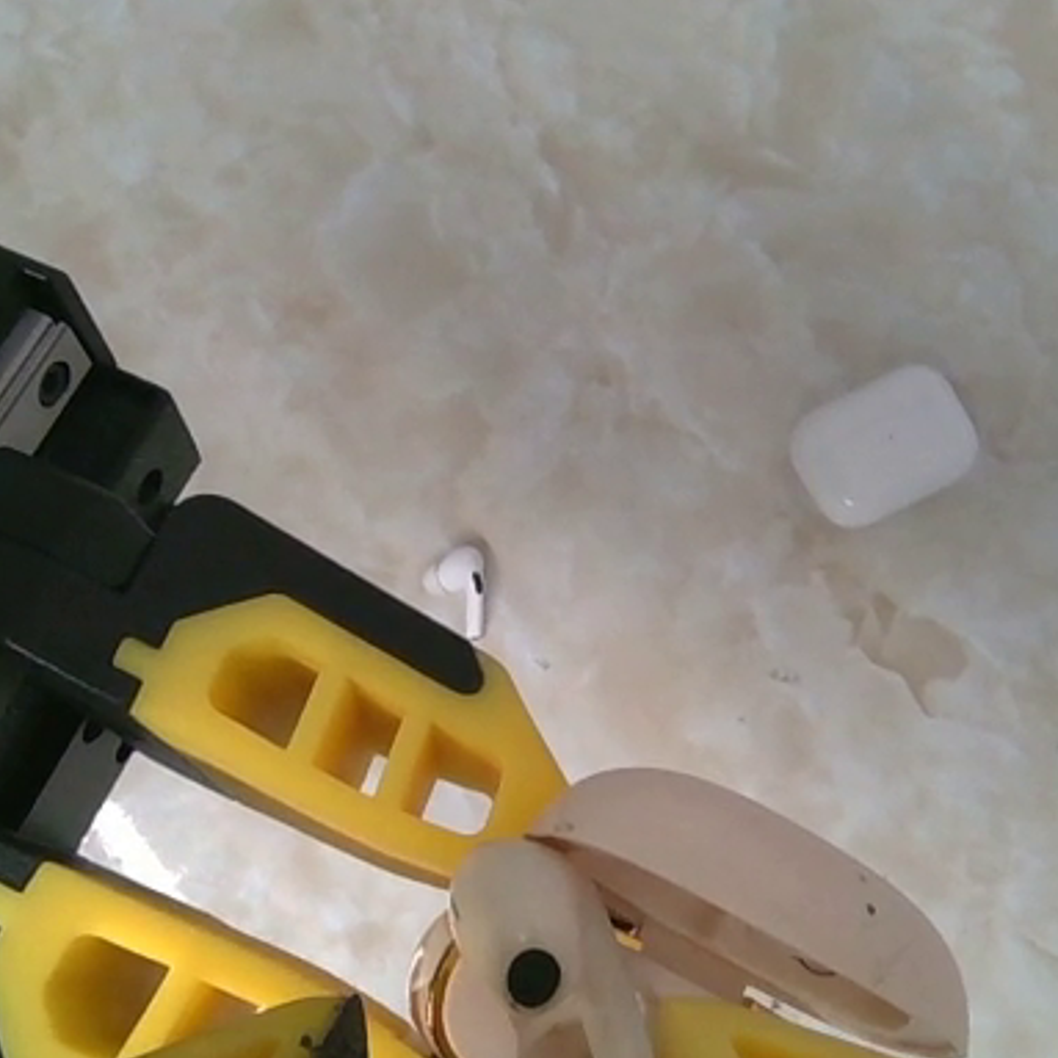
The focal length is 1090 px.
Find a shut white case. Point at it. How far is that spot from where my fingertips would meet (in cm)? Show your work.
Where the fingertips would meet: at (508, 1049), depth ≈ 9.3 cm
Shut white case: at (885, 446), depth ≈ 36.9 cm
Ahead = object depth - fingertip depth = 36.9 - 9.3 = 27.6 cm
Right of the fingertips ≈ 13.0 cm
Down from the fingertips ≈ -10.1 cm
Total distance = √(ahead² + right² + down²) = √(27.6² + 13.0² + (-10.1)²) = 32.1 cm
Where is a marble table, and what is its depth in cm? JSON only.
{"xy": [722, 186], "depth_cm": 41.1}
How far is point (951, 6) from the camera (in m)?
0.412
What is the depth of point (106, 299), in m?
0.433
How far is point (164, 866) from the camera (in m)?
0.393
